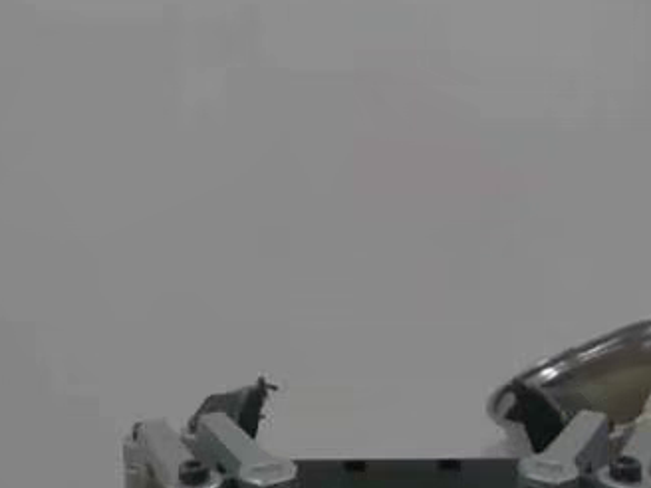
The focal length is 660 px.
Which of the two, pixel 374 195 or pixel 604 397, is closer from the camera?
pixel 604 397

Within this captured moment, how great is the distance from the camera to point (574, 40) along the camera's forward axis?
0.641m

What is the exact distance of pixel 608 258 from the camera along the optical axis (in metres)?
0.619

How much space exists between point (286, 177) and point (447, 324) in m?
0.203

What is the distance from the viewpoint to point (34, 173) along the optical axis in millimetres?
601

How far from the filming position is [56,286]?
23.41 inches

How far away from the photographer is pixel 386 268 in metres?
0.609

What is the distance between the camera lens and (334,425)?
23.41 inches

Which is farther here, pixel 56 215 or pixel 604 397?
pixel 56 215

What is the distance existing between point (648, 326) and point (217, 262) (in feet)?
1.189

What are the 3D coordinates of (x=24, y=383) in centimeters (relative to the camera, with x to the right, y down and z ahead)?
(-26.5, 12.3, 58.7)

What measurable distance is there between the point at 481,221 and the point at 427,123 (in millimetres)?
106

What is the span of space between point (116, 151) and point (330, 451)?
13.21 inches

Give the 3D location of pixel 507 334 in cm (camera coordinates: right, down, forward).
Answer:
(17.1, 8.5, 60.7)

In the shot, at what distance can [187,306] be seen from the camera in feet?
1.962

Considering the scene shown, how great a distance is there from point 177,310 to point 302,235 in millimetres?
132

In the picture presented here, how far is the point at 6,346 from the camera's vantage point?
58.9 centimetres

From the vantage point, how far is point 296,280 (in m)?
0.604

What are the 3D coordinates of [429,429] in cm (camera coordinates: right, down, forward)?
(9.6, 17.0, 59.6)

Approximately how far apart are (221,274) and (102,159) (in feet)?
0.496
